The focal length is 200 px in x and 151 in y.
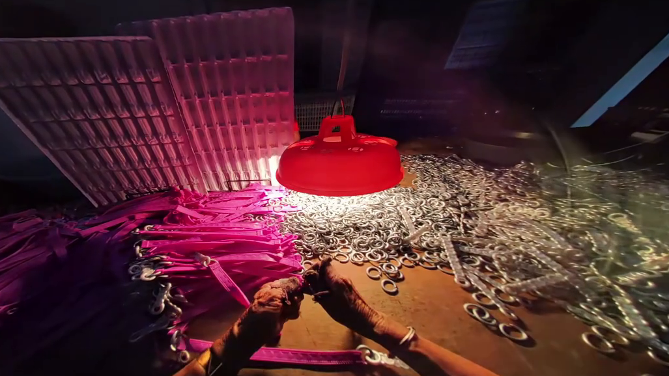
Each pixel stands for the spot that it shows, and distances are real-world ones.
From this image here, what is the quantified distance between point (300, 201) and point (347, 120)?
30.4 cm

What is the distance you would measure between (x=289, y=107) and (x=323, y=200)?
0.35 metres

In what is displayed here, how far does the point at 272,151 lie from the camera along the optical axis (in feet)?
1.91

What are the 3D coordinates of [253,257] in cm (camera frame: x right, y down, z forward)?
(-15.4, 18.2, 36.6)

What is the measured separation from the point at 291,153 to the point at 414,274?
414 millimetres

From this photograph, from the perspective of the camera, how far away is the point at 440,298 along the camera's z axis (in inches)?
16.94

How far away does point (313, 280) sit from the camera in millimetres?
302

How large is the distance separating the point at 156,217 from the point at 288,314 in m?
0.51

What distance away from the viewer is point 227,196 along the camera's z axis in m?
0.56

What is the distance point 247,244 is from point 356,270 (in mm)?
244

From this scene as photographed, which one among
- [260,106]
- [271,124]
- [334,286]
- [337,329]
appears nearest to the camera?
[334,286]

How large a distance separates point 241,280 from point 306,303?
0.454 feet

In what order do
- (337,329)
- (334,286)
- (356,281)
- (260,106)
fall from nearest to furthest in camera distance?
1. (334,286)
2. (337,329)
3. (356,281)
4. (260,106)

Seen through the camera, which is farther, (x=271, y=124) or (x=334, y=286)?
(x=271, y=124)

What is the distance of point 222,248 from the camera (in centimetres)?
35.6

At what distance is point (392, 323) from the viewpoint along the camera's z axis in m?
0.28

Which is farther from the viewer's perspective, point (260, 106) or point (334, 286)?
point (260, 106)

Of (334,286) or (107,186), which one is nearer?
(334,286)

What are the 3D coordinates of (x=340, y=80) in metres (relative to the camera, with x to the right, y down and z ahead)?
(0.005, -0.243, 0.382)

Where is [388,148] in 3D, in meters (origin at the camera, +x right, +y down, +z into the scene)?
(0.096, -0.100, 0.456)

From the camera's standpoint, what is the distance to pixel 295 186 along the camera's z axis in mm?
403

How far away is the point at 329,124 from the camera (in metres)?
0.42

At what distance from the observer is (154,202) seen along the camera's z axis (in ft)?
1.61
